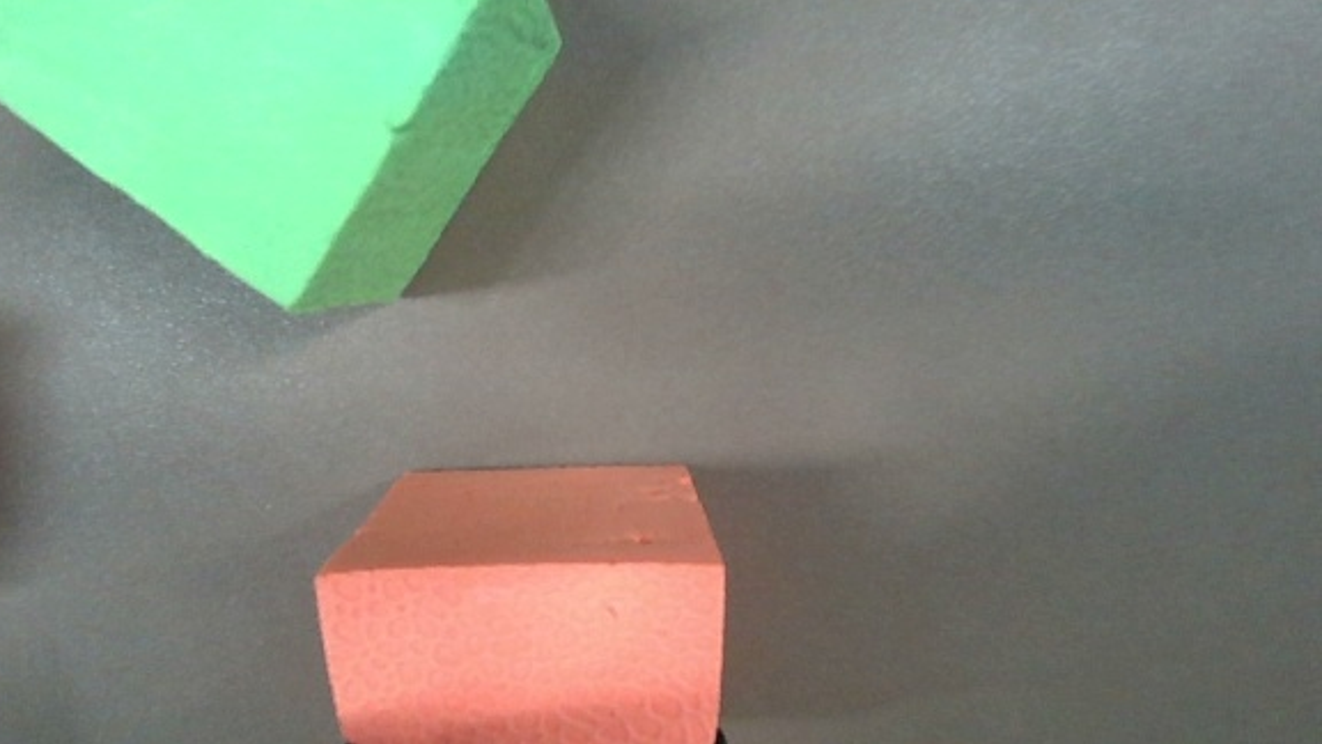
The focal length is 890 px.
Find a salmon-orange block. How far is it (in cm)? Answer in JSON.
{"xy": [524, 623], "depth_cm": 12.9}
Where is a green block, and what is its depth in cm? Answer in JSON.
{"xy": [299, 74], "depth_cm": 11.8}
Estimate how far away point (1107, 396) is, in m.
0.182
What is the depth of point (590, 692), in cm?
13.2
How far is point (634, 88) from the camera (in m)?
0.172
